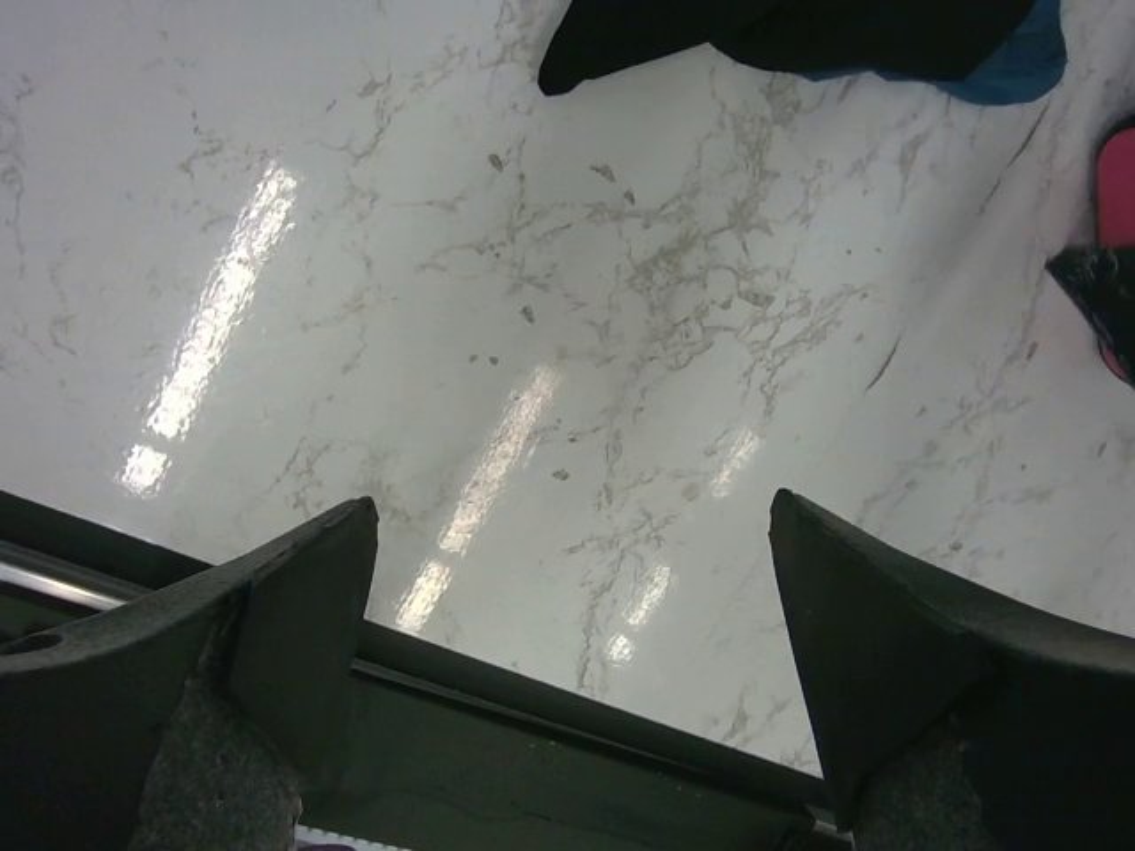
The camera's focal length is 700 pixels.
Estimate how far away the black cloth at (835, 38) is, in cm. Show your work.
Actual size ≈ 24.3 cm
Opposite edges: (549, 48), (1011, 32)
Size in the image = sqrt((1011 - 549)^2 + (48 - 32)^2) = 462 px
Distance from the camera = focal length * actual size / size in the image = 700 * 24.3 / 462 = 36.8 cm
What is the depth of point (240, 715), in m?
0.091
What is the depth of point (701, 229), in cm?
42.2
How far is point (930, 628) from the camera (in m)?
0.084
